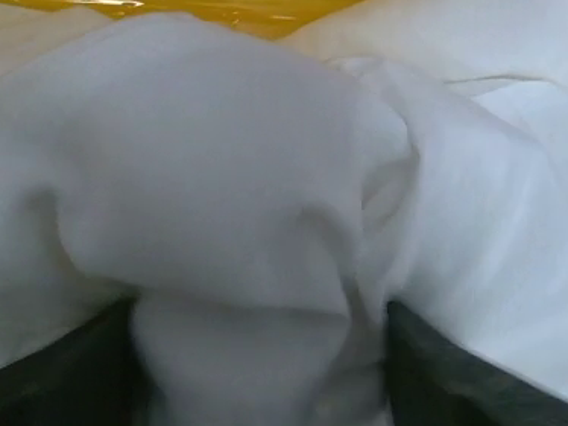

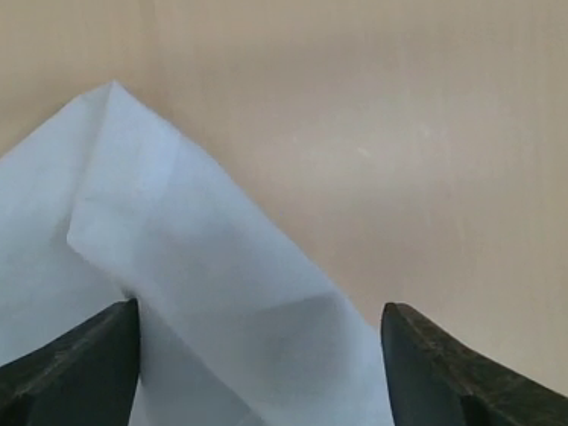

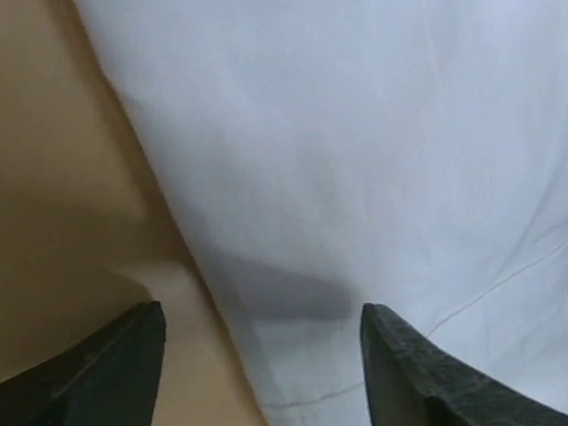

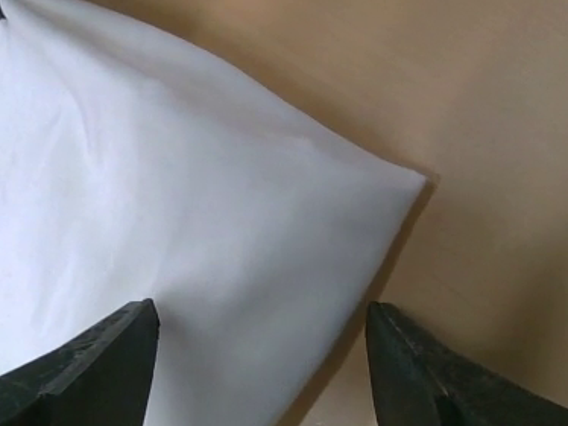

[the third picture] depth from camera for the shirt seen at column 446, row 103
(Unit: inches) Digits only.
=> 6.4
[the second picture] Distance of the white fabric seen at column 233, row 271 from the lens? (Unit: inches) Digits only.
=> 6.2
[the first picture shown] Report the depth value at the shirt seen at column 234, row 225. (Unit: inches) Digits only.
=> 4.2
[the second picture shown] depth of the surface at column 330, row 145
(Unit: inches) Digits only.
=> 6.8
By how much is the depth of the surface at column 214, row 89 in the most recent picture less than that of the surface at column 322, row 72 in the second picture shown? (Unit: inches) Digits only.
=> 0.9
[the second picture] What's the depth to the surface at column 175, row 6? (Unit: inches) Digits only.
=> 6.3
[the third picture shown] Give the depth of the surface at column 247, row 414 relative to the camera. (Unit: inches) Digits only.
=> 7.0
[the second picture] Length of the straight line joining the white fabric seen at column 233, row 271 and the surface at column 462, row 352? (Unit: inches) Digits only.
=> 2.7
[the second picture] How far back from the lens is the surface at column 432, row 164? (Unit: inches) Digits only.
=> 7.1
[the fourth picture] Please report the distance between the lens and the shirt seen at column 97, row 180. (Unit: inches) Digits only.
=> 6.4
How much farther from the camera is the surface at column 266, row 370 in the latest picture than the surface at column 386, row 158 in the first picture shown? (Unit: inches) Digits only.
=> 0.9
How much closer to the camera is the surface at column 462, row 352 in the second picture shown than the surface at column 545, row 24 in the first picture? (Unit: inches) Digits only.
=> 1.5
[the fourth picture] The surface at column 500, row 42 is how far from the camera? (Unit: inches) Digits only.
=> 5.3
